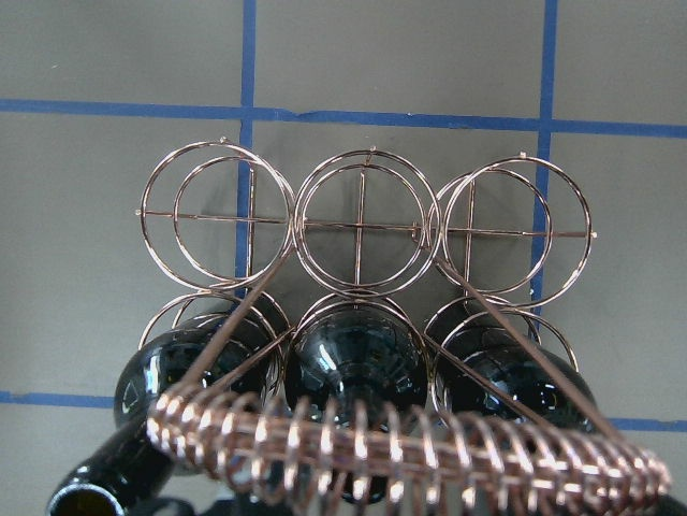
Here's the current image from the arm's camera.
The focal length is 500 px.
Q1. Where is the coil handle at pixel x=409, y=452 left-right relative to the gripper fingers, and how far, in centimetres?
A1. Right by 0.3 cm.

Q2. Range to the coil handle at pixel x=409, y=452, in centimetres?
A2. Around 11.5 cm.

